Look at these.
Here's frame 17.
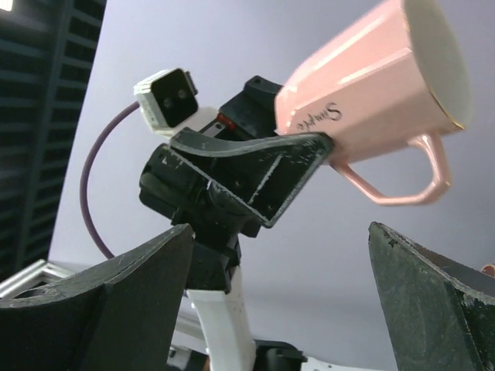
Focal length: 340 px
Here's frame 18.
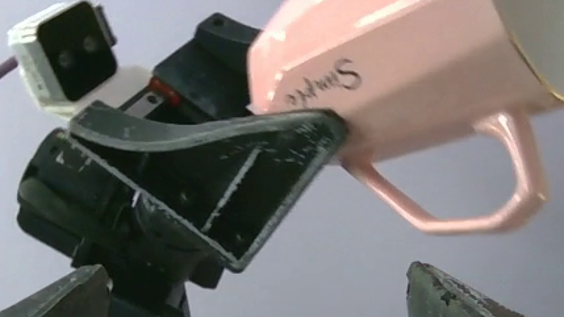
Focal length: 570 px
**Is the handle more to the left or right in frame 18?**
right

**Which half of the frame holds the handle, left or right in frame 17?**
right

